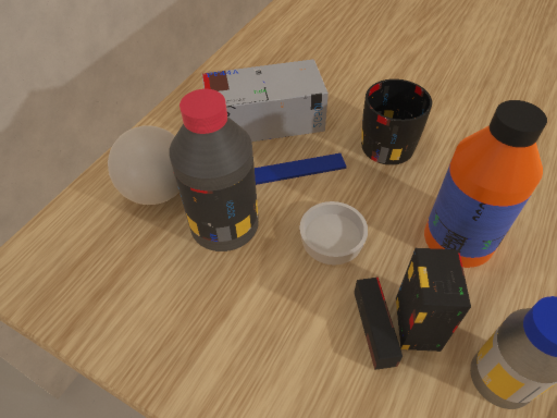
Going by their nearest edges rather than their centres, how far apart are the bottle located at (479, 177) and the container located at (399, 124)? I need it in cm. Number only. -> 6.1
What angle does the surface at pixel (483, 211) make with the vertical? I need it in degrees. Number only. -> 0
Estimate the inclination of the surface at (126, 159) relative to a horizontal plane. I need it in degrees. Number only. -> 38
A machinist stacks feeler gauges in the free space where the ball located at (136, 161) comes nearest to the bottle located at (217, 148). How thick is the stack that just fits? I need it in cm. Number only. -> 1.0
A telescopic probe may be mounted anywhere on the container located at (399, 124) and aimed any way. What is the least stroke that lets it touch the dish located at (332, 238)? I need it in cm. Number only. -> 7.2
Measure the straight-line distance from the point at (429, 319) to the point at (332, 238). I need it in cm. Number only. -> 11.7
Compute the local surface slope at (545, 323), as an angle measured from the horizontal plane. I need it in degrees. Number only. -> 0
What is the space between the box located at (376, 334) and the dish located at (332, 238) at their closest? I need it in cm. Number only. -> 2.5
